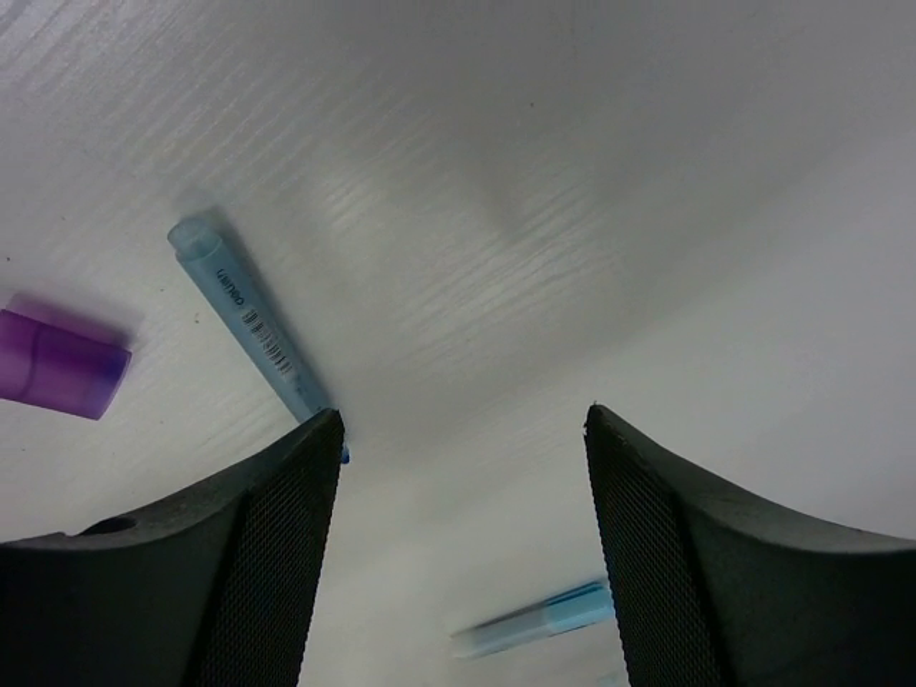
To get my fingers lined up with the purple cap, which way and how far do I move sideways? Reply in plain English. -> The lateral offset of the purple cap from the gripper fingertips is 10 centimetres to the left.
